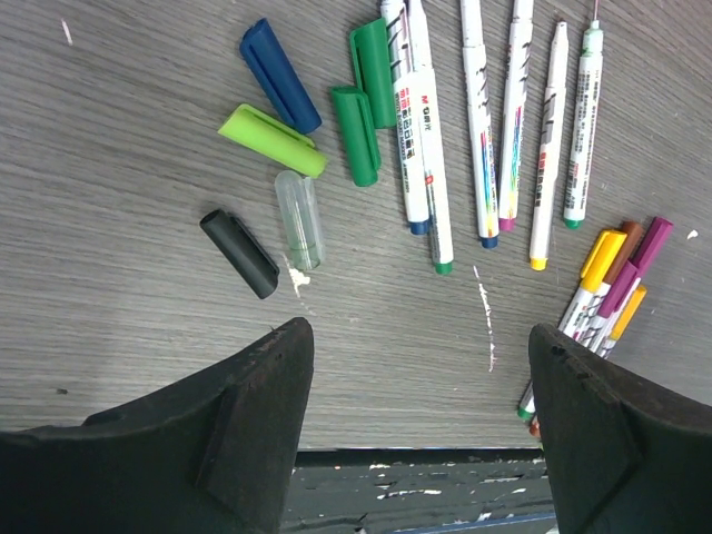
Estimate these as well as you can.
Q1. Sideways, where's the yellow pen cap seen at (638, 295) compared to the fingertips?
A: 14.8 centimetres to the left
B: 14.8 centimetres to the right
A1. B

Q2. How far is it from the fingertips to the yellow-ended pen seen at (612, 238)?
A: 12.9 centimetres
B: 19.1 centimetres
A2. B

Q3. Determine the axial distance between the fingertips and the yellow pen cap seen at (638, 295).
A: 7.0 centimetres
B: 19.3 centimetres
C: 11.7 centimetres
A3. C

